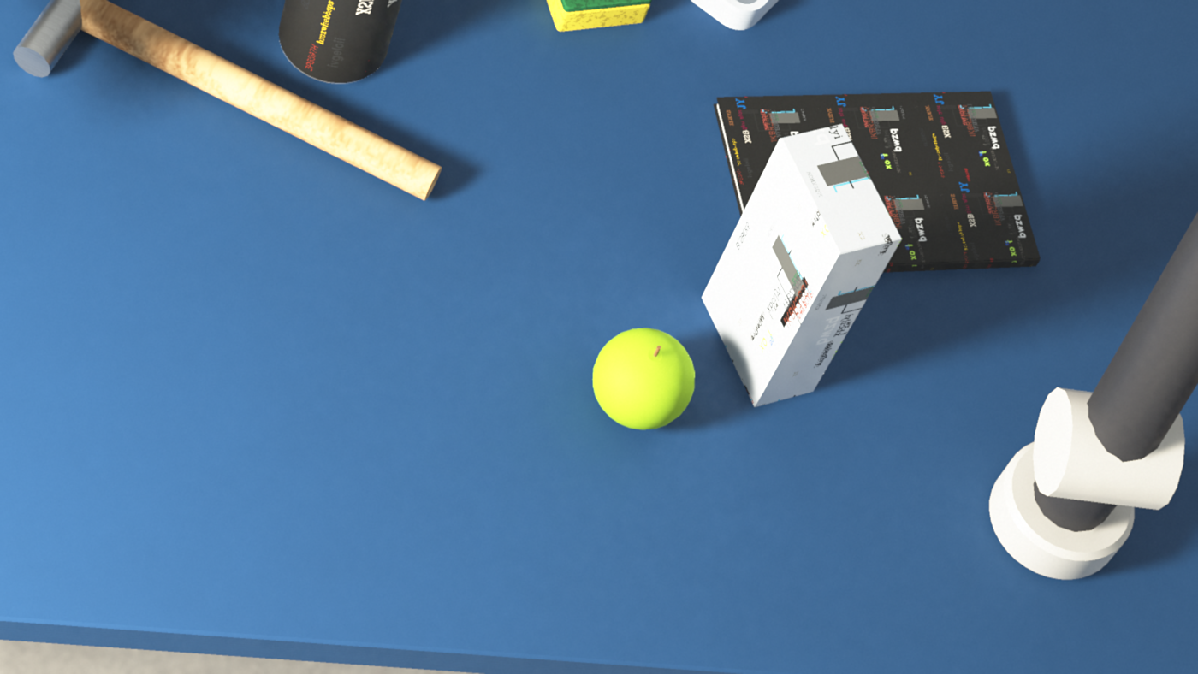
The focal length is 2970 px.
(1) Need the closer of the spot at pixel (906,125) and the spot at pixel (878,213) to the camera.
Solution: The spot at pixel (878,213).
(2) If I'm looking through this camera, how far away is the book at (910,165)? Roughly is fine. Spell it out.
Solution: Two hundred five centimetres.
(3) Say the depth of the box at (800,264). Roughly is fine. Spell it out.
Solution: One hundred eighty-two centimetres.
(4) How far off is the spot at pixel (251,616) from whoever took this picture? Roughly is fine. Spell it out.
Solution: One hundred seventy-seven centimetres.
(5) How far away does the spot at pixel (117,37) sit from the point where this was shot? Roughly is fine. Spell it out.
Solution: One hundred ninety-four centimetres.
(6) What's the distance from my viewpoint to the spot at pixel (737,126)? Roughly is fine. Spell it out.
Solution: Two hundred three centimetres.
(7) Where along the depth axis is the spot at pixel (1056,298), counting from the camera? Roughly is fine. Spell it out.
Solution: Two hundred three centimetres.
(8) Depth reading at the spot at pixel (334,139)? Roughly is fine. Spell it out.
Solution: One hundred ninety-three centimetres.
